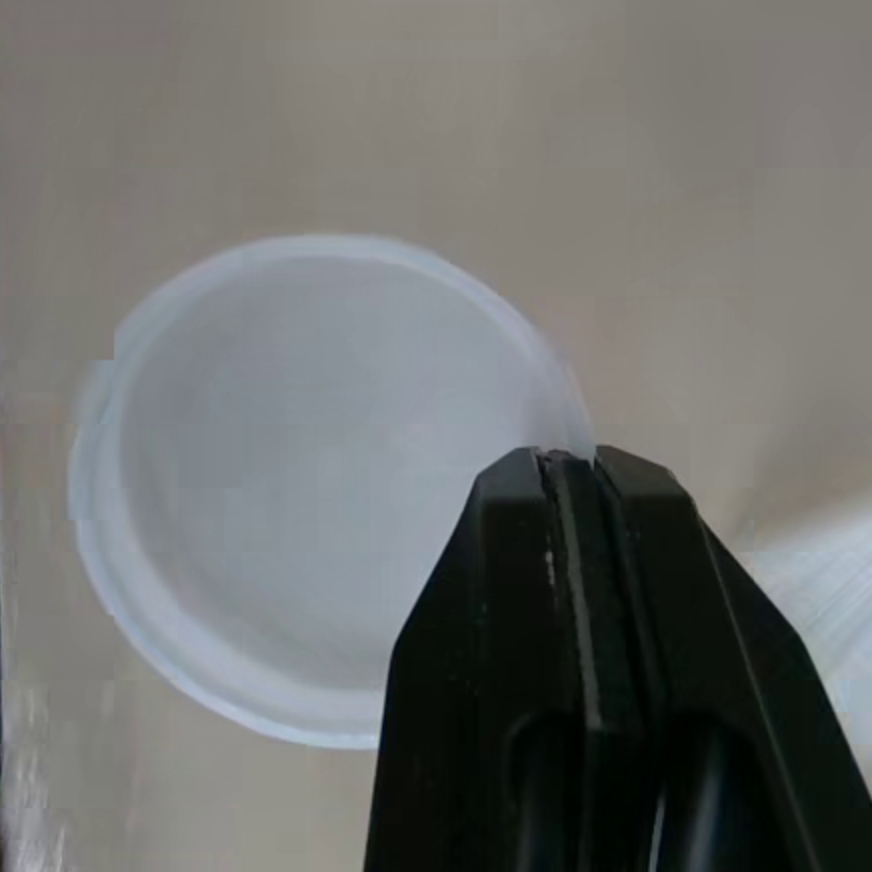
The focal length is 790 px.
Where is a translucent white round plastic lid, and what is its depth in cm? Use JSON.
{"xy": [269, 495], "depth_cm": 11.1}
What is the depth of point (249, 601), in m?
0.11
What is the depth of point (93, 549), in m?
0.10
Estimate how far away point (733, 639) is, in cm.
6.1
